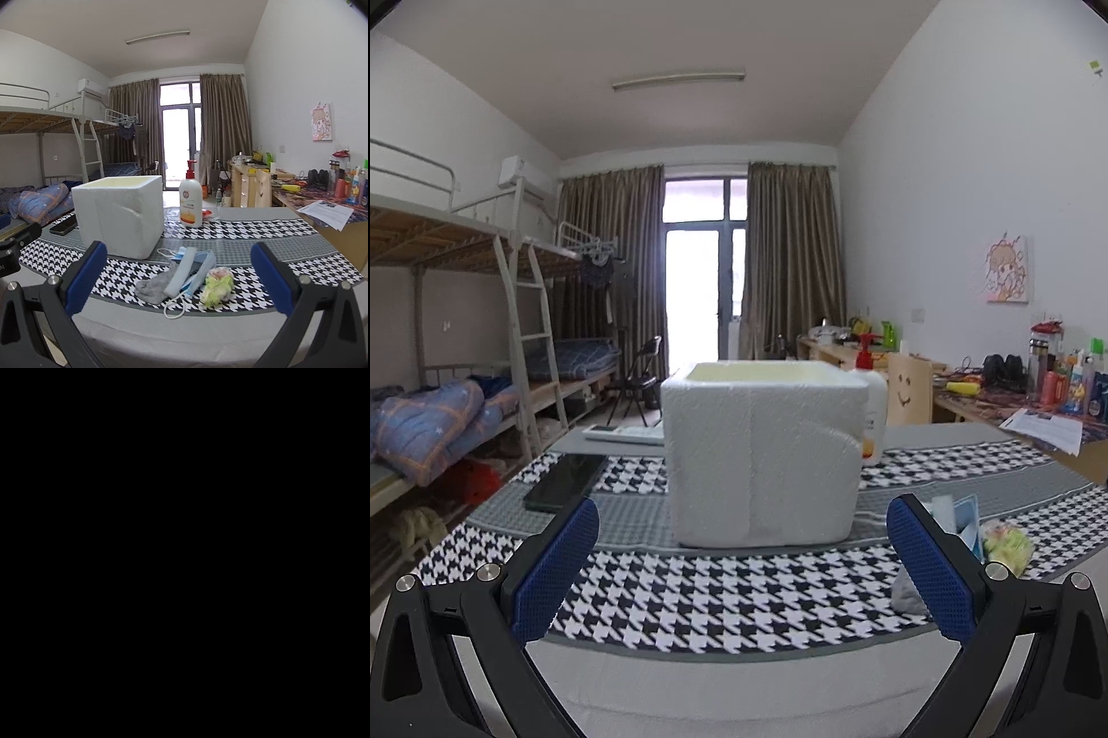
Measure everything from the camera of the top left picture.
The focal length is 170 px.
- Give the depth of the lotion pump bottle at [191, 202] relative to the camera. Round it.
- Approximately 0.48 m.
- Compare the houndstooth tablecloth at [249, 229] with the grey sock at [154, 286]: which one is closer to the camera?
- The grey sock.
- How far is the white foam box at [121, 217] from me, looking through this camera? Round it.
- Approximately 0.32 m.
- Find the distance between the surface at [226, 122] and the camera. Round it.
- Approximately 3.48 m.
